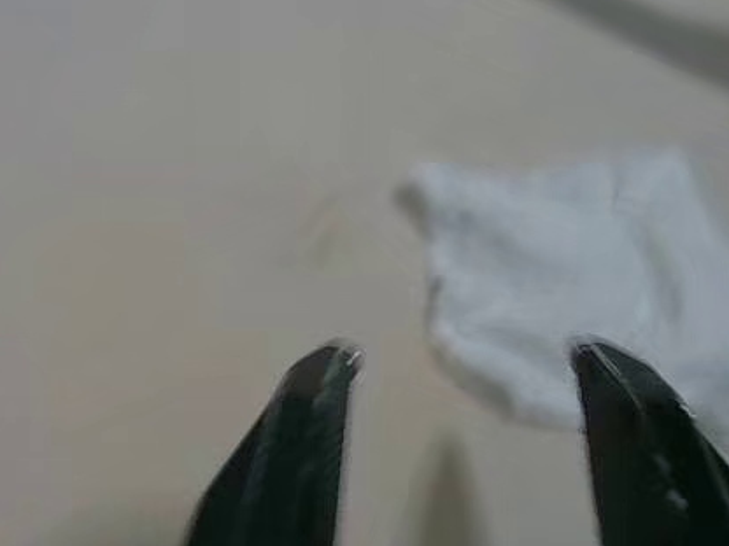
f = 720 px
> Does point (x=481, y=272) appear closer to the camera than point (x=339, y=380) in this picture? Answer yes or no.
no
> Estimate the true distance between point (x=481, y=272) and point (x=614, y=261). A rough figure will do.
4cm
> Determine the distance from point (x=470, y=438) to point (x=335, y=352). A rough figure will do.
8cm
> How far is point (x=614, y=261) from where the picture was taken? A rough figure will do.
20cm
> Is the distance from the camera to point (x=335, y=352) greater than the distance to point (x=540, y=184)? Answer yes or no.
no
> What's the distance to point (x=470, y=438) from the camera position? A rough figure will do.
18cm
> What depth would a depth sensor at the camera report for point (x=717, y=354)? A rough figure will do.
19cm
